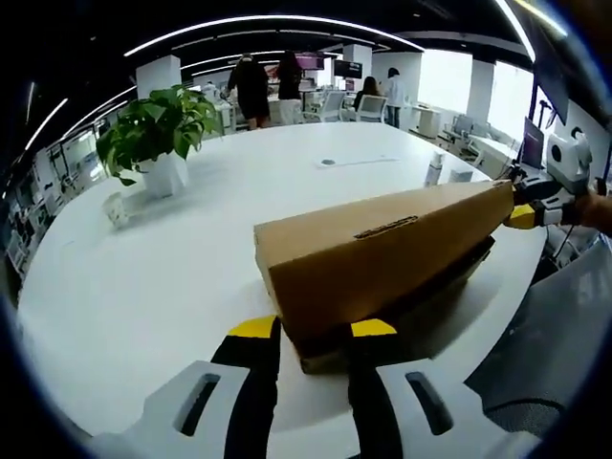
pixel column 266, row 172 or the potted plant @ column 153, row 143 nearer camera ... potted plant @ column 153, row 143
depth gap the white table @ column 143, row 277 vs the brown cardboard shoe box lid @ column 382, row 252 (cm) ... 16.6
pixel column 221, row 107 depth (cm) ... 255.9
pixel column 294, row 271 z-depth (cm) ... 7.8
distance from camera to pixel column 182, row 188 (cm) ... 48.5
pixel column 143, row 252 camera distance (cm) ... 29.8
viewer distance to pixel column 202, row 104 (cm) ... 42.4
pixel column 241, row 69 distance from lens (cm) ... 190.2
